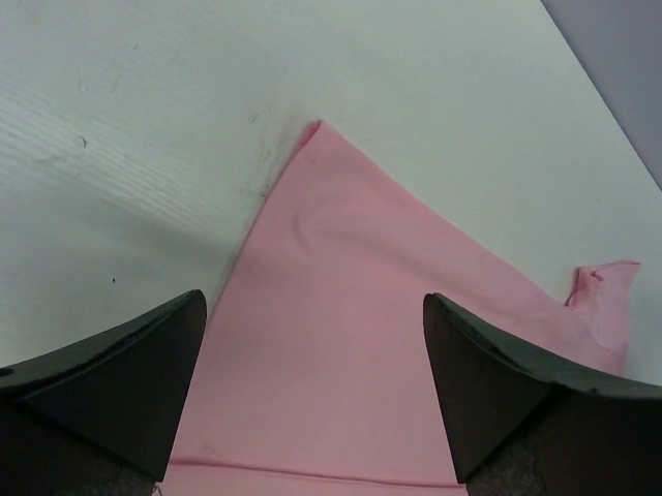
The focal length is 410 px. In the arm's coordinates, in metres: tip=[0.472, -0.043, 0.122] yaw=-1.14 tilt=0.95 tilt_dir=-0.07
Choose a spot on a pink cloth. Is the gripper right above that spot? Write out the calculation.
Pink cloth: pixel (313, 398)
Where the gripper would land: (221, 267)
Offset right in the picture ≈ 0.065 m
Offset up in the picture ≈ -0.097 m
Picture right, in the arm's axes = (cos(yaw), sin(yaw)) = (cos(-1.14), sin(-1.14)) = (0.418, -0.909)
Picture up, in the arm's axes = (-sin(yaw), cos(yaw)) = (0.909, 0.418)
Move = offset right · picture right + offset up · picture up = 0.065 · (0.418, -0.909) + (-0.097) · (0.909, 0.418) = (-0.061, -0.100) m
Target = tip + move = (0.472, -0.043) + (-0.061, -0.100) = (0.411, -0.143) m
Length of the move = √((-0.061)² + (-0.100)²) = 0.117 m
Lined up (within 0.02 m)? 0.117 ≥ 0.02, so no
